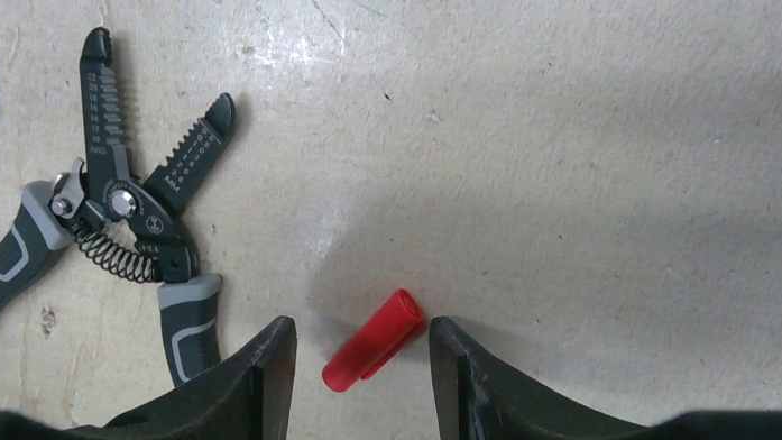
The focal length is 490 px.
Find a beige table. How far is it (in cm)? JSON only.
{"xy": [613, 168], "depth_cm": 12.6}
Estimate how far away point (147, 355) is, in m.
0.19
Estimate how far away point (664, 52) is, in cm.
11.4
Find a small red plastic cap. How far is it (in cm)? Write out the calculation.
Pixel: (374, 341)
Endpoints: (358, 329), (388, 360)
Size in the image = √((388 - 358)² + (360 - 329)²) = 43 px
Real size ≈ 1.4 cm
Depth = focal length · real size / size in the image = 490 · 1.4 / 43 = 16.0 cm
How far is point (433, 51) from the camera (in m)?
0.12
